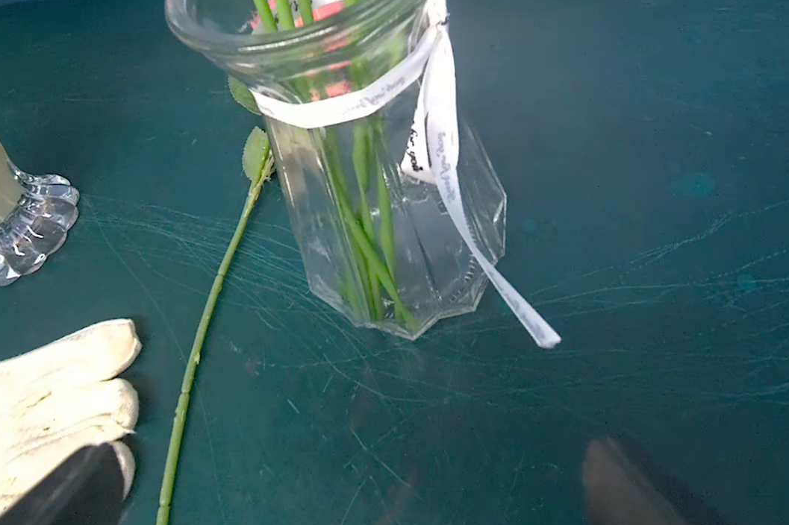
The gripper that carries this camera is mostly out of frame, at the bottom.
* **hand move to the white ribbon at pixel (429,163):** 3.0 centimetres right, 1.6 centimetres up, 10.4 centimetres forward
